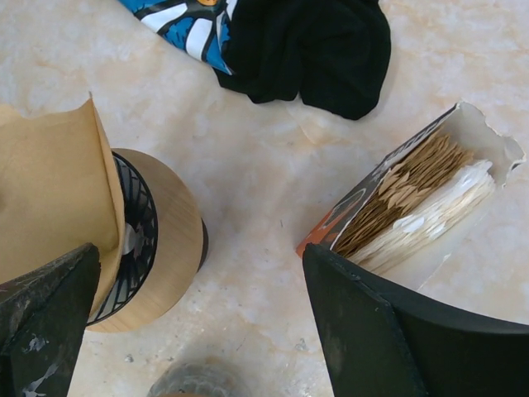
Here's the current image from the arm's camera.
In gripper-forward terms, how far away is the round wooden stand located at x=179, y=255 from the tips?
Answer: 38 millimeters
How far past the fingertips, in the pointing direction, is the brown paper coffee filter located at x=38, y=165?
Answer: 30 millimeters
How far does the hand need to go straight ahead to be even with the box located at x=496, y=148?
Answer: 89 millimeters
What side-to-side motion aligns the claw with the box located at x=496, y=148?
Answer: 184 millimeters right
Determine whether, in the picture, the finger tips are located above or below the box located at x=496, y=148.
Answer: below
